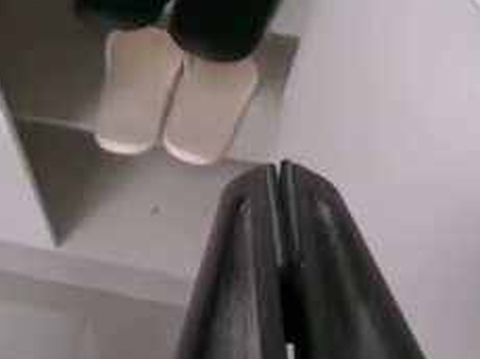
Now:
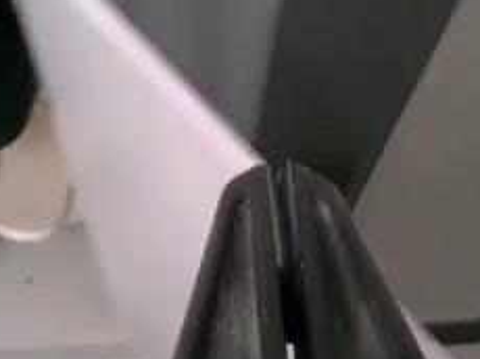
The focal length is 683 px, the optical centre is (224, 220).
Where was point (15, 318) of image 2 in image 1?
[139, 239]
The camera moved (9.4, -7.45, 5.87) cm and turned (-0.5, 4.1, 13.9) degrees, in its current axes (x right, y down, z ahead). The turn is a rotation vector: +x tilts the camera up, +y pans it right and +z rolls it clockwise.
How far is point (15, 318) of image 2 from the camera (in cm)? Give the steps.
Match in image 1: (139, 239)
Lens distortion: small
Corrected for the turn = (139, 239) rotated by (0.5, -4.1, -13.9) degrees = (96, 259)
Parallax in x = 96 - 15 = 81 px
Pixels from centre = 96 - 224 = -128 px
Depth = (focal length * move right - pixels from centre * move ahead) / parallax = (683 * 9.4 - (-128) * 5.87) / 81 = (6420.2 - (-751.36)) / 81 = 7171.56 / 81 = 88.5 cm
